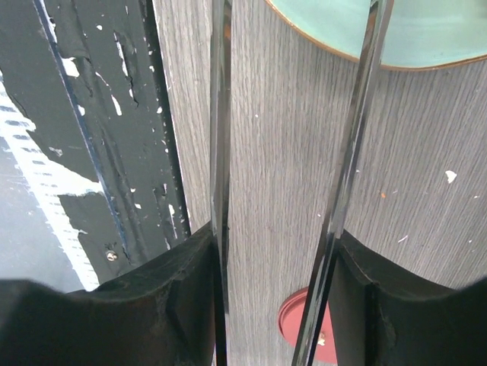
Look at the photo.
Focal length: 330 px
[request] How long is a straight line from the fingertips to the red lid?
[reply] 21.0 centimeters
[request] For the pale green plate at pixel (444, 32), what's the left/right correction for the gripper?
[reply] 8.0 centimeters to the right
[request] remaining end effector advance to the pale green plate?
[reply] 7.1 centimeters
